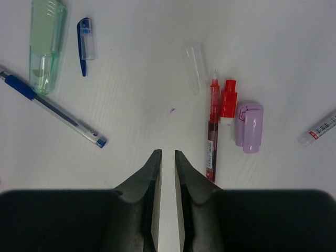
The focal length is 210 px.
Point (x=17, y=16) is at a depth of 18.7 cm.
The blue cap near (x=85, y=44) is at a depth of 18.7 cm.
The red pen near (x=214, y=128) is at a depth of 19.8 cm.
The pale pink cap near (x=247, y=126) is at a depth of 18.4 cm.
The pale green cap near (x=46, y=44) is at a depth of 18.2 cm.
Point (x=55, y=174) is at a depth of 23.1 cm.
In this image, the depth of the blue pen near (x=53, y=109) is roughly 20.8 cm.
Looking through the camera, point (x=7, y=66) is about 20.0 cm away.
